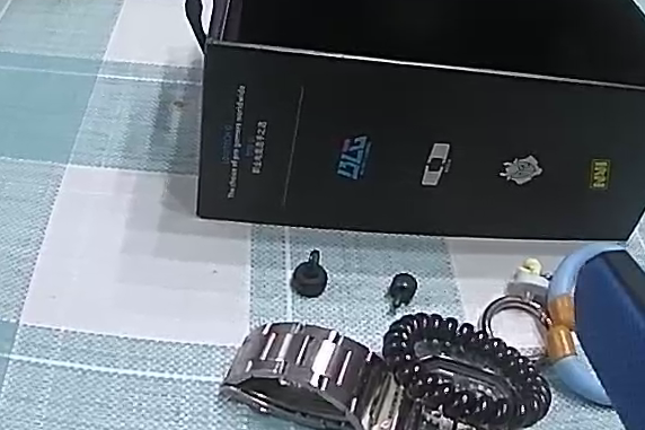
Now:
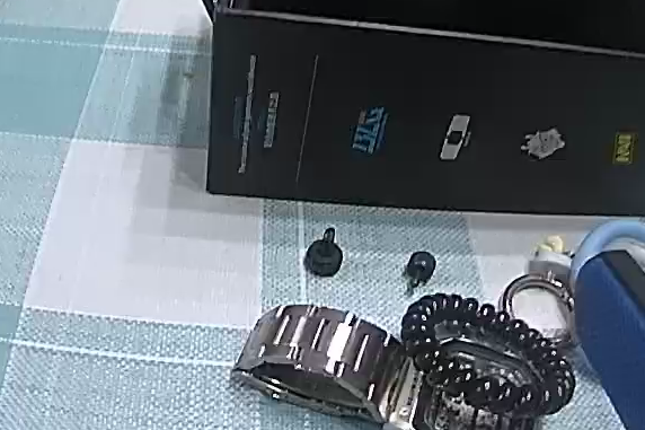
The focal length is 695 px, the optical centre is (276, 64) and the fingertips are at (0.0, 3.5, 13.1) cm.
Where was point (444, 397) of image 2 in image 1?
[424, 411]
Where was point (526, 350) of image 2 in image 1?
[503, 367]
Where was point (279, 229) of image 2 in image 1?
[266, 252]
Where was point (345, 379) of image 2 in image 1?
[329, 393]
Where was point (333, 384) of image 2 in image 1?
[317, 398]
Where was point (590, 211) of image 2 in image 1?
[567, 235]
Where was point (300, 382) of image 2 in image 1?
[285, 396]
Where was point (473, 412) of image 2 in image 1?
[452, 425]
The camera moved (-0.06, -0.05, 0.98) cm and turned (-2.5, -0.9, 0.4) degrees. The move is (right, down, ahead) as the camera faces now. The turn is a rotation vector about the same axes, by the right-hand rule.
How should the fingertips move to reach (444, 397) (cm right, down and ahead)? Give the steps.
Match in image 1: (424, 411)
Lens distortion: too large to triangulate
Estimated depth ≈ 15.7 cm
Right of the camera ≈ 4.2 cm
Down from the camera ≈ 8.4 cm
Offset = (right, down, depth) − fingertips = (4.2, 8.4, 15.7) − (0.0, 3.5, 13.1) = (4.2, 4.9, 2.6) cm
Between the fingers? no
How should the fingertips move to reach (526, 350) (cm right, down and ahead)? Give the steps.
Match in image 1: (503, 367)
Lens distortion: too large to triangulate
Estimated depth ≈ 17.6 cm
Right of the camera ≈ 7.1 cm
Down from the camera ≈ 8.1 cm
Offset = (right, down, depth) − fingertips = (7.1, 8.1, 17.6) − (0.0, 3.5, 13.1) = (7.1, 4.6, 4.5) cm
Between the fingers? no
